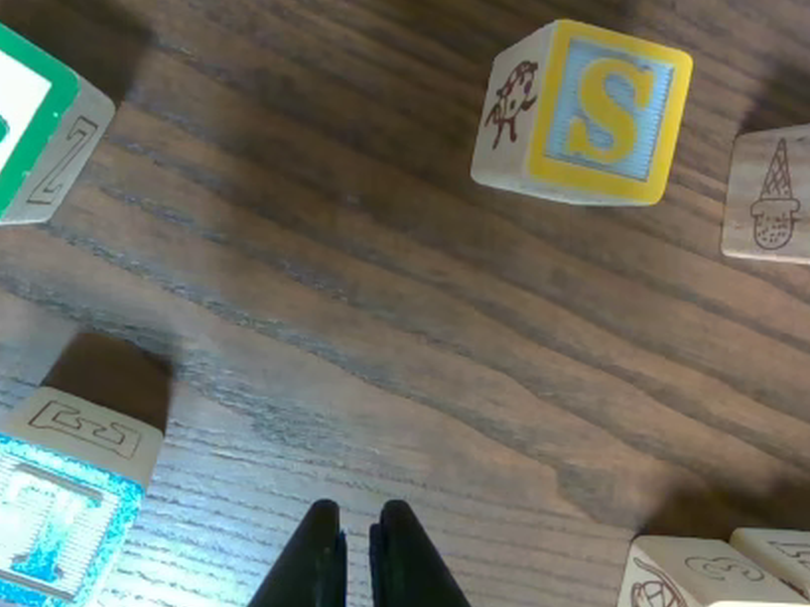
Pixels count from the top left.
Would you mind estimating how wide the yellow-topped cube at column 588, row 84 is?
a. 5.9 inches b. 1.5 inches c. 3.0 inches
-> b
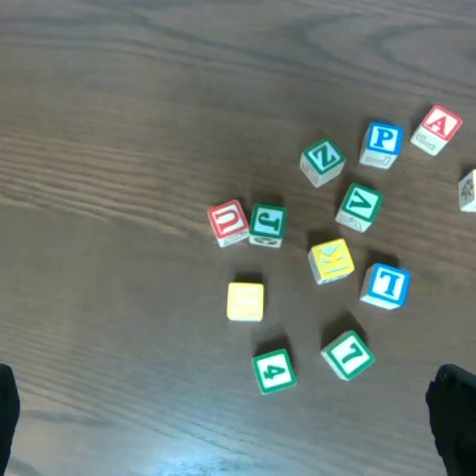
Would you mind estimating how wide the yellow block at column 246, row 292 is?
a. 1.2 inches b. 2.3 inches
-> a
